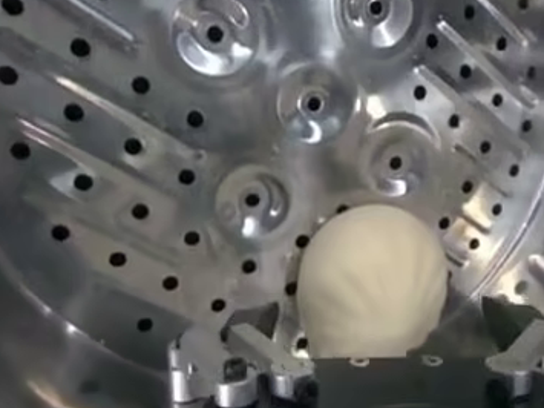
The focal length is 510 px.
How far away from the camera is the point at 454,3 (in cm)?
22.4

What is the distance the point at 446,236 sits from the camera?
0.837 feet

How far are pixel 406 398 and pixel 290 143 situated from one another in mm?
122

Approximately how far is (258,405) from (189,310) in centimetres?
9.6

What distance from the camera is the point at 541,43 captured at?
237 mm

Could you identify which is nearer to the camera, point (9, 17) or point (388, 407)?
point (388, 407)

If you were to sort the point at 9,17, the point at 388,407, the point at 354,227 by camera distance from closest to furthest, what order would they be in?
the point at 388,407, the point at 9,17, the point at 354,227

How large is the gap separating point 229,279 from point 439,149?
11.9 centimetres

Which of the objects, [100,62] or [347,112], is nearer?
[100,62]

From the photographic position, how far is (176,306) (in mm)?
234

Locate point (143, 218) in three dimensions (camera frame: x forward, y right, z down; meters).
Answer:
(0.222, -0.052, 0.006)

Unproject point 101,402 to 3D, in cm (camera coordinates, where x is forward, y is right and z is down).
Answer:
(20.7, -6.3, 7.5)

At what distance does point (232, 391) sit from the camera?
14.5cm

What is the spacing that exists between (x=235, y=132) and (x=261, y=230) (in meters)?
0.046

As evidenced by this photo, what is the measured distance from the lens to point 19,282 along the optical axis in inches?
8.39

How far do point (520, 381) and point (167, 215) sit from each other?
0.493 feet

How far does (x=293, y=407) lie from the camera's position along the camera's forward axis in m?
0.148

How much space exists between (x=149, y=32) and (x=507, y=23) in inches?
6.57

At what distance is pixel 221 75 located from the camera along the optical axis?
0.696ft

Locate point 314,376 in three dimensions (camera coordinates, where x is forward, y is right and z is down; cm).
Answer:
(15.3, 1.3, 5.2)

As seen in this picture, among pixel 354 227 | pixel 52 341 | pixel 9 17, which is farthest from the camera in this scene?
pixel 354 227

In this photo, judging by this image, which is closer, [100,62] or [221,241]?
[100,62]

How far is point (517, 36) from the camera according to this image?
236 mm
